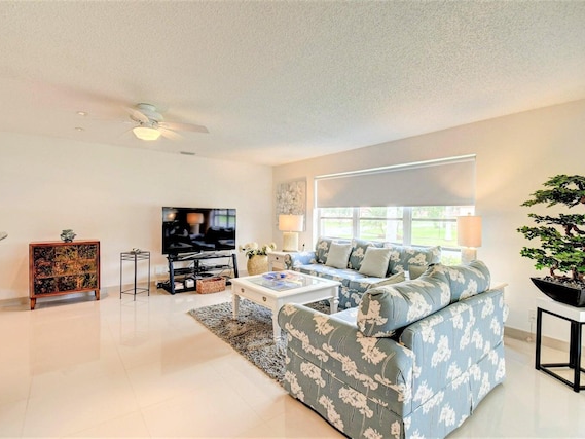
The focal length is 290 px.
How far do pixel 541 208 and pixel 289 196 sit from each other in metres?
4.10

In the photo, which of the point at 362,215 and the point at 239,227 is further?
the point at 239,227

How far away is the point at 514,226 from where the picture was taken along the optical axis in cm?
322

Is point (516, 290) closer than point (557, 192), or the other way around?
point (557, 192)

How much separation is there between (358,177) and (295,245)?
168 centimetres

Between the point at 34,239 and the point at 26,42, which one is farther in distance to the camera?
the point at 34,239

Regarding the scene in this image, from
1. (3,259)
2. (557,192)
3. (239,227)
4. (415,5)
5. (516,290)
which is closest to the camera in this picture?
(415,5)

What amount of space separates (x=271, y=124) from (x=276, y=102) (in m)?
0.72

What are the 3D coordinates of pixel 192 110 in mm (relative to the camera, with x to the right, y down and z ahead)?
(-1073, -1173, 3096)

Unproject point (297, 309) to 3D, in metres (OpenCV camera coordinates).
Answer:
(0.04, 0.64, 2.04)

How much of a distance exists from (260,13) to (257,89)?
996 millimetres

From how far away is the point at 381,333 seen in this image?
153 centimetres

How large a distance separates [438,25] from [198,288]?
14.9 feet

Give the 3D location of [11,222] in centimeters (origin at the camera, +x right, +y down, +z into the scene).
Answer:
(-396, 4, 403)

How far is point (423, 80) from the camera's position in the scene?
240 centimetres

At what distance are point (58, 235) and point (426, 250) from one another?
5328 mm

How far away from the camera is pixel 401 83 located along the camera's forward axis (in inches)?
96.9

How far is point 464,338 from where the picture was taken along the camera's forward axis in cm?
183

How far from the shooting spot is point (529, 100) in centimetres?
281

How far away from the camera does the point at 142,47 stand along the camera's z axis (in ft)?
6.34

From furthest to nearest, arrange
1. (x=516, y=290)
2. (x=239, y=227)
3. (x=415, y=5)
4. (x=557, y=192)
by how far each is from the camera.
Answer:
(x=239, y=227) → (x=516, y=290) → (x=557, y=192) → (x=415, y=5)

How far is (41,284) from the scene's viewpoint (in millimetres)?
3916

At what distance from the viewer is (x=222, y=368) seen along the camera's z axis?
2495 millimetres
